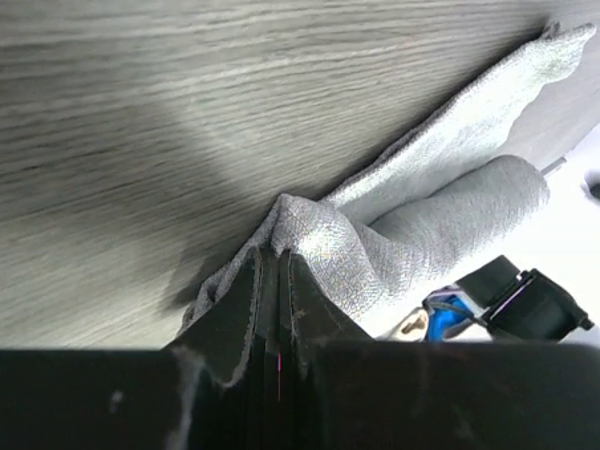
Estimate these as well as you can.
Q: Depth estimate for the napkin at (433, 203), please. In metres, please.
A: 0.22 metres
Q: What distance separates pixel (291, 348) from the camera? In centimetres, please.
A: 8 centimetres
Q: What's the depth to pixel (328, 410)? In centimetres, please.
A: 3 centimetres
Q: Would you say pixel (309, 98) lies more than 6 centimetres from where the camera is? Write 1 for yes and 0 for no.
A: 1
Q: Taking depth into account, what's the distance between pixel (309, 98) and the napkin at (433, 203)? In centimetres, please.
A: 12 centimetres
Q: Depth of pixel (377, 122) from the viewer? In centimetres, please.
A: 16 centimetres
